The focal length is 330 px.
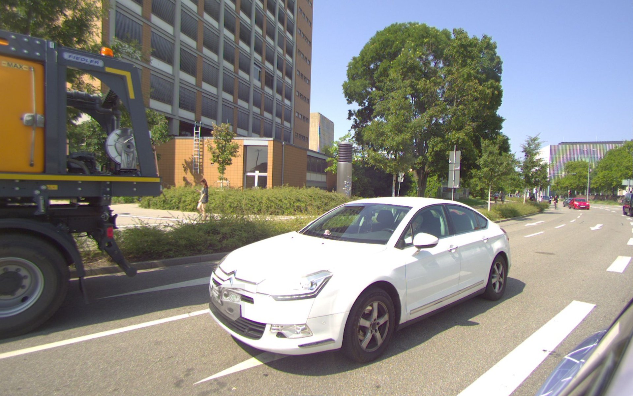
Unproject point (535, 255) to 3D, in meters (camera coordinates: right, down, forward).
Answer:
(5.64, 1.49, 8.27)

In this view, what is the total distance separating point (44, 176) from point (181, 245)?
3.95 metres

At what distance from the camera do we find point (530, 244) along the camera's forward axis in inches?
403

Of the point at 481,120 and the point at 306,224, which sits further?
the point at 481,120

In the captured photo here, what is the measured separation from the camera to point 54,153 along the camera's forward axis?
5289 millimetres

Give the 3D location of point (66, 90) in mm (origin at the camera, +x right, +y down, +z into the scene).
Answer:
(-3791, -1531, 5041)

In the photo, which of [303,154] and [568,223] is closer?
[568,223]

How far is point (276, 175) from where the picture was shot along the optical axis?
25.9 meters

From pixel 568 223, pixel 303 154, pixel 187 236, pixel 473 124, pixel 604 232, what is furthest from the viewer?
pixel 473 124

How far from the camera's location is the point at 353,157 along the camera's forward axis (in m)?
24.2

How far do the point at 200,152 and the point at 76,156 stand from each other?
868 inches

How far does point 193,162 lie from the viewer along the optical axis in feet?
87.3

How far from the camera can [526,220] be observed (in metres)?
20.1

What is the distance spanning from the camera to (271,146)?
993 inches

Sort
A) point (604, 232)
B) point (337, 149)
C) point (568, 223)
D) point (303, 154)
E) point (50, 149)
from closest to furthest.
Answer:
1. point (50, 149)
2. point (604, 232)
3. point (568, 223)
4. point (337, 149)
5. point (303, 154)

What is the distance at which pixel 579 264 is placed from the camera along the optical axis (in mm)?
7178

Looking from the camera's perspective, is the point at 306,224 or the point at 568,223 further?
the point at 568,223

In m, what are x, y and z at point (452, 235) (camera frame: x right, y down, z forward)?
(1.71, 0.48, 3.99)

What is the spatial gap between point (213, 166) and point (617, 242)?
24.2 metres

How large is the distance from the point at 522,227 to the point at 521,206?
424 inches

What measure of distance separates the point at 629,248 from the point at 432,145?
21.1 metres

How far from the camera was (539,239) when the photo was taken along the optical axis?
11.5 meters

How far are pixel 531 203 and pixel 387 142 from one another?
22.4m
